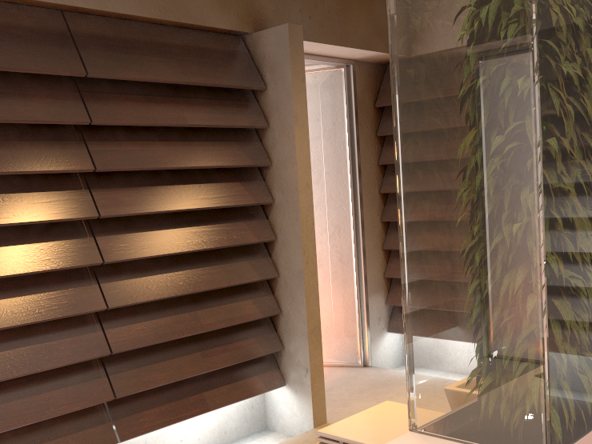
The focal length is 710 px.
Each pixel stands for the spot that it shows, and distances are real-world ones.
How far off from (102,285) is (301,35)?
1.54 meters

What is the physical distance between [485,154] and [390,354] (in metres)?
3.50

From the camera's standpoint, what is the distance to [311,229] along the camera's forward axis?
3542 mm

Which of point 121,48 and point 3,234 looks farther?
point 121,48

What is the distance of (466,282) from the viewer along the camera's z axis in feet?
5.09

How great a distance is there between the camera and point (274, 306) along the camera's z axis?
3.62 metres

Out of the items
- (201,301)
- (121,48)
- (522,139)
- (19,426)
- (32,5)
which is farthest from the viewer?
(201,301)

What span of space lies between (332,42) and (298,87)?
690mm

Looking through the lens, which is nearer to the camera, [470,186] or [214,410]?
[470,186]

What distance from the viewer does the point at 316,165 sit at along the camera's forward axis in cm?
468

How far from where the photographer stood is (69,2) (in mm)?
2910

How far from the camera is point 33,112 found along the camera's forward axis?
2730 mm

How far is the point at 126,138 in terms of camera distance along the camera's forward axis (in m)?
3.08

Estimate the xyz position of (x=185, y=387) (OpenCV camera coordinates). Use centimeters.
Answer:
(-51, 77, 327)

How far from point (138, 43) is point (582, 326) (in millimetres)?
2306

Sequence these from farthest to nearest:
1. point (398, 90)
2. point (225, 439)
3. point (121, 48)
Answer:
point (225, 439)
point (121, 48)
point (398, 90)

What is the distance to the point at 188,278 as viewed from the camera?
3.26 m

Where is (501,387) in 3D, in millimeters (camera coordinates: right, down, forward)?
(443, 357, 1510)

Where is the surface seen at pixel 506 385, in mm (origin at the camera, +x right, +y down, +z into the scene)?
(452, 350, 1501)

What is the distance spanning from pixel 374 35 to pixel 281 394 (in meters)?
2.20

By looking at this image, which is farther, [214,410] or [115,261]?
[214,410]

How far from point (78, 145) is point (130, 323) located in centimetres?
78

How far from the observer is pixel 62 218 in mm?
2787
